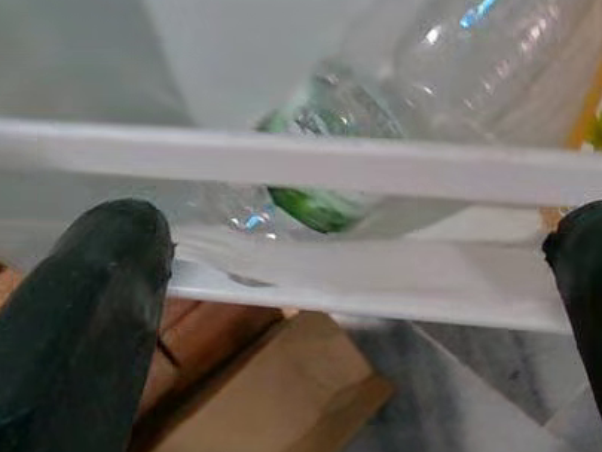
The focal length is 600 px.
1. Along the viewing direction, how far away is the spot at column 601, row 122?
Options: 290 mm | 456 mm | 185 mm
185 mm
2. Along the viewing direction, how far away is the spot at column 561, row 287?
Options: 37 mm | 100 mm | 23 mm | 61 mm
100 mm
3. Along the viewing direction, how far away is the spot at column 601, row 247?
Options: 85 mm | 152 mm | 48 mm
85 mm
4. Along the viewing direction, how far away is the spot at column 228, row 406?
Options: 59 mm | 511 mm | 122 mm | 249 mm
511 mm
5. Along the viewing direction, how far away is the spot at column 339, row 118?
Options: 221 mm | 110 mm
221 mm
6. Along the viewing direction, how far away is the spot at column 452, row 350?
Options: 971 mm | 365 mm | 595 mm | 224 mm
595 mm
